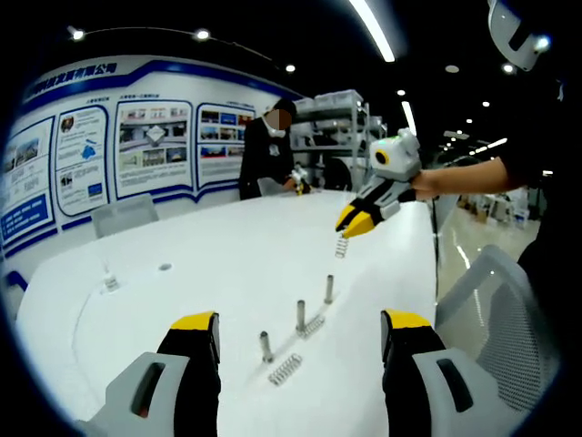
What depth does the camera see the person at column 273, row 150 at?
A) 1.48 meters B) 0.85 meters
A) 1.48 meters
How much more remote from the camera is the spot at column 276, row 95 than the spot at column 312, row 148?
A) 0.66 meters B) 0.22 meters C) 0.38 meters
C) 0.38 meters
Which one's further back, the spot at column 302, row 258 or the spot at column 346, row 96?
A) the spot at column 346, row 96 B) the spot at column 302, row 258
A) the spot at column 346, row 96
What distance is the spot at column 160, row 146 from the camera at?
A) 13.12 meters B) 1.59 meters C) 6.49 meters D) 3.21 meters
B) 1.59 meters
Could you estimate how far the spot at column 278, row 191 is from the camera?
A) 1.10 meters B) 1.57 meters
B) 1.57 meters
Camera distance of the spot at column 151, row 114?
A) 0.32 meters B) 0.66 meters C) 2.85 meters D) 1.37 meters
D) 1.37 meters
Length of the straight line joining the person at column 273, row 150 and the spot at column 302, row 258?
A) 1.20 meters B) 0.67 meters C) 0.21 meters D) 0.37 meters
A) 1.20 meters
